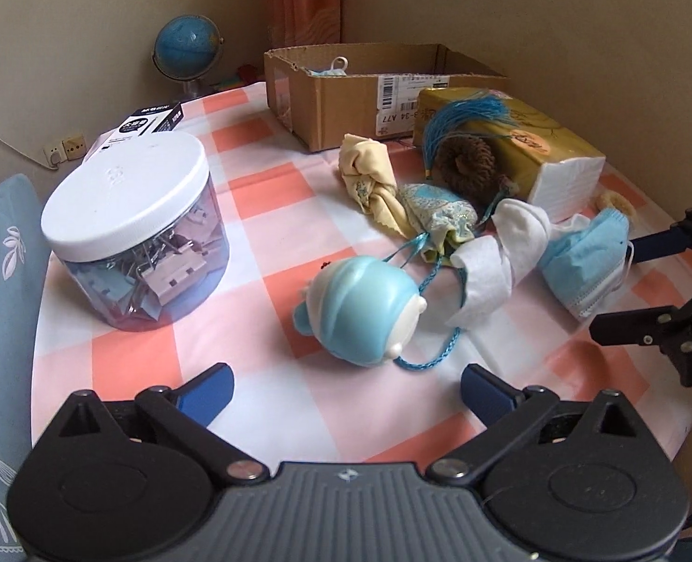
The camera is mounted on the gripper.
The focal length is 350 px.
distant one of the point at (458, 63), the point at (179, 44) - The point at (179, 44)
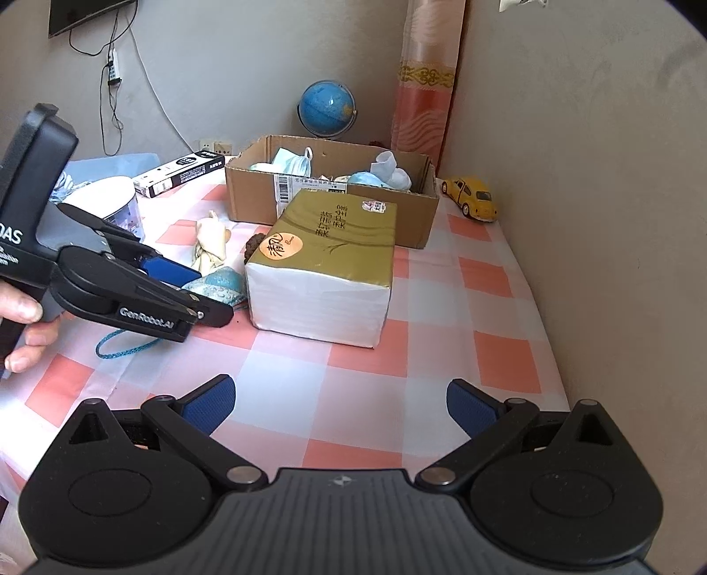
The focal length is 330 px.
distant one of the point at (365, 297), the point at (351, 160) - The point at (351, 160)
